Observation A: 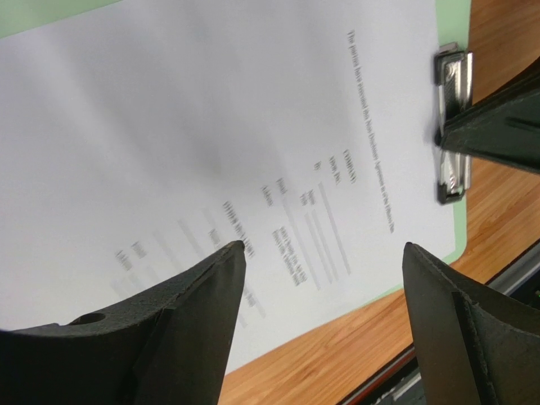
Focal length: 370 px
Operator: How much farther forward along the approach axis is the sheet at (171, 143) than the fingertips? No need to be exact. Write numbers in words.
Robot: Six centimetres.
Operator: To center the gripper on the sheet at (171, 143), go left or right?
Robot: Left.
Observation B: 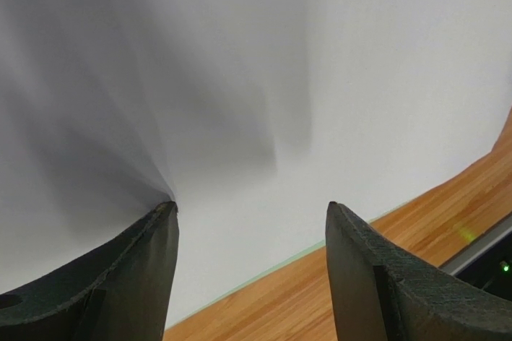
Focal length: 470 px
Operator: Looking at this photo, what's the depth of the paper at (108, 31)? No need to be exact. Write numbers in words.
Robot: Ten centimetres.
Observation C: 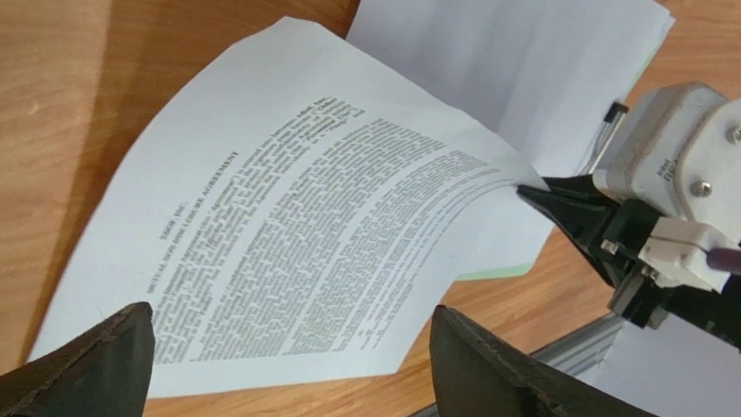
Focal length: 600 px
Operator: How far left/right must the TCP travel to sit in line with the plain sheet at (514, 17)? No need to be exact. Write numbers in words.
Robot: Right by twelve centimetres.
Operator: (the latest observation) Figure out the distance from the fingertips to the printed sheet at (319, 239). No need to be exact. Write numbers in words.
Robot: Eighteen centimetres.
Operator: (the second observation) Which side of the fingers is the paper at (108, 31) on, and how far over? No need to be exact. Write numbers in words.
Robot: Left by three centimetres.
